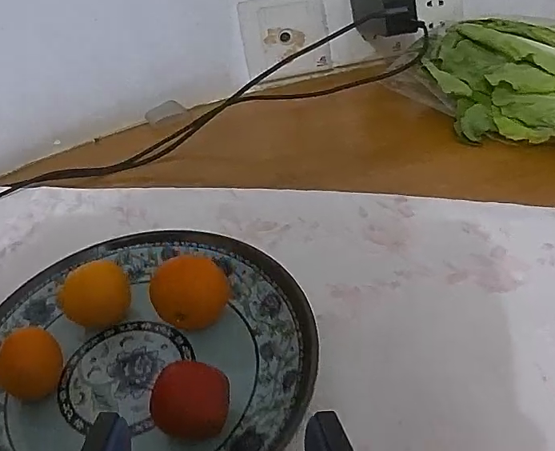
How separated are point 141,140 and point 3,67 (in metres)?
0.152

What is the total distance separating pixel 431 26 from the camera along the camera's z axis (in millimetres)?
417

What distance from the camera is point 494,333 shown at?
0.208 meters

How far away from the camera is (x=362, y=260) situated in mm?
261

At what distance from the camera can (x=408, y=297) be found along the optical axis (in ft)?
0.768

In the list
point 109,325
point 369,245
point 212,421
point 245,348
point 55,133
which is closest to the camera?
point 212,421

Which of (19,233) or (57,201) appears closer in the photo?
(19,233)

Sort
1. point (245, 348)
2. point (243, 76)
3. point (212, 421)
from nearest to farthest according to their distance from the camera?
point (212, 421), point (245, 348), point (243, 76)

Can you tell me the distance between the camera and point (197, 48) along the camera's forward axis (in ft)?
1.495

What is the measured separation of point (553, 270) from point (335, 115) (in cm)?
23.9

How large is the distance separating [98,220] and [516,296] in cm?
27.1

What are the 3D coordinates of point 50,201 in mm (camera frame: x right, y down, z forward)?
(-180, -23, 368)

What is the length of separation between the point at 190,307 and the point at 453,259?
139 millimetres

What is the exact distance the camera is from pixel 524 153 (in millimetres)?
344

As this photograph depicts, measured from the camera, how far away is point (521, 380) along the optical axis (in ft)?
0.606

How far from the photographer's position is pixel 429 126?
1.277 ft

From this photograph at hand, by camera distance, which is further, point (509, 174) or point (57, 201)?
point (57, 201)

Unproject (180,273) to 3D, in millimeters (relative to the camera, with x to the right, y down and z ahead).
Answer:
(-43, 21, 214)

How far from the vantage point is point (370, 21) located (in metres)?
0.441

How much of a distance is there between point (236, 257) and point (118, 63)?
28.4 cm

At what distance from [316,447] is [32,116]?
1.423 feet

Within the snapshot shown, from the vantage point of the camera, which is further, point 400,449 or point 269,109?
point 269,109

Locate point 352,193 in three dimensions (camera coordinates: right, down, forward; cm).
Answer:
(4.9, -2.2, 31.9)
